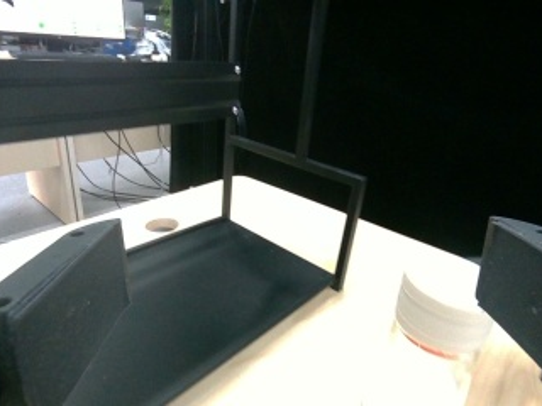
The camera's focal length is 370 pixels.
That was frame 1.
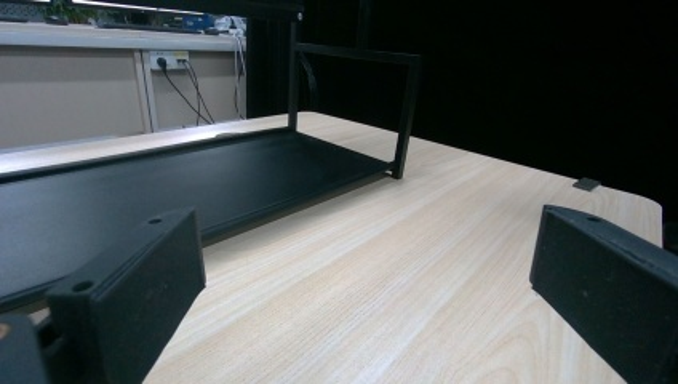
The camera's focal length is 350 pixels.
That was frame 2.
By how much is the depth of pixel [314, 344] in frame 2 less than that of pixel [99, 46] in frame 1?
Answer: 171.7 cm
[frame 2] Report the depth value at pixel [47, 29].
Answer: about 127.2 cm
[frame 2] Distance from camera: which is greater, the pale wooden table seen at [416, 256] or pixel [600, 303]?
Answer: the pale wooden table seen at [416, 256]
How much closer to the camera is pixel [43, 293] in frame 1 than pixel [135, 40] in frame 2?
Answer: 138.7 cm
